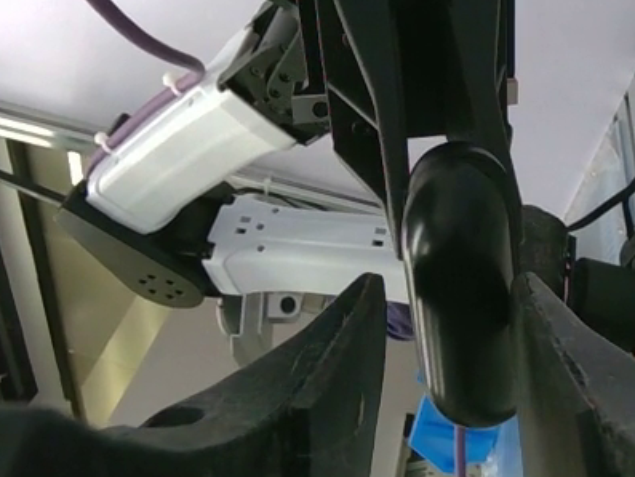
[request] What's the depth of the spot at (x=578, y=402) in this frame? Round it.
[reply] Close to 7 centimetres.
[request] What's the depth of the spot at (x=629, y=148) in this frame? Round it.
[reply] Close to 65 centimetres.
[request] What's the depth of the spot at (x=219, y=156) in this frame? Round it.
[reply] Close to 42 centimetres.
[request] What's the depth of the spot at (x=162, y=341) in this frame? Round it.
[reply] Close to 261 centimetres.
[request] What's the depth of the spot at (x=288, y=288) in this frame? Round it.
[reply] Close to 53 centimetres.
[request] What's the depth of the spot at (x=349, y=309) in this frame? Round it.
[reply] Close to 12 centimetres.
